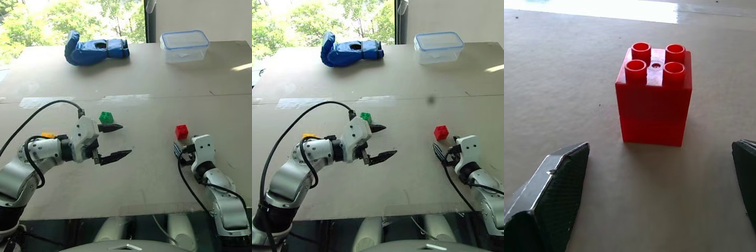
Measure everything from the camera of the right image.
At its longest, the red cube seen at (655,94) measures roughly 0.047 m.
The span of the red cube seen at (655,94) from edge to edge is 0.031 m.
In camera coordinates, the red cube seen at (655,94) has a depth of 0.088 m.
